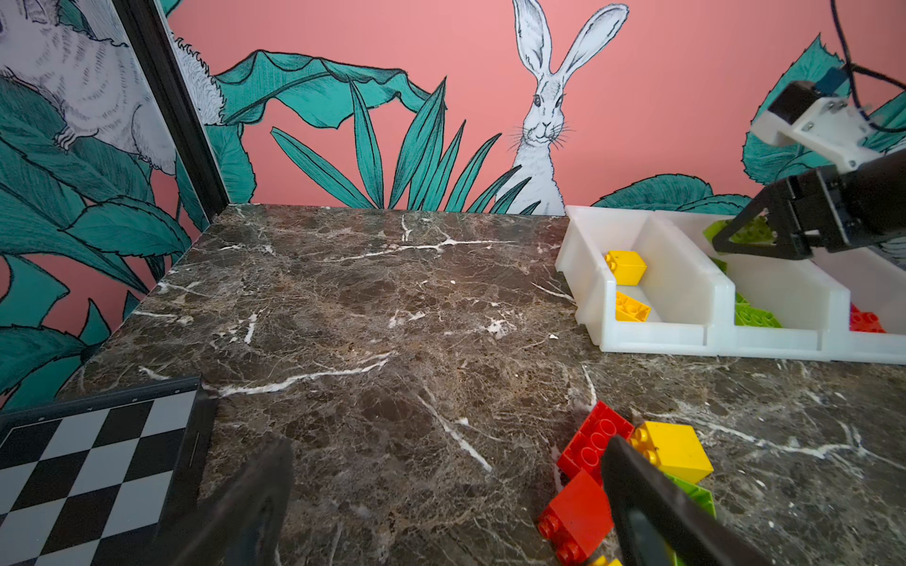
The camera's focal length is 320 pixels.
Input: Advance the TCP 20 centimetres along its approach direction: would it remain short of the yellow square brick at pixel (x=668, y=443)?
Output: nope
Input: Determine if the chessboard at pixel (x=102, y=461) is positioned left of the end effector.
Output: yep
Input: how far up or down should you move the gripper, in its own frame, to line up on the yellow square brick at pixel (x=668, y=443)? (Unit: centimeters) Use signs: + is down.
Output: +13.0
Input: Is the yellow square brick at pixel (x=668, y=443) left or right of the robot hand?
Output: right
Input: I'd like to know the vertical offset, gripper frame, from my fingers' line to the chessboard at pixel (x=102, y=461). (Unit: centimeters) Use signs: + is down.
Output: +10.4
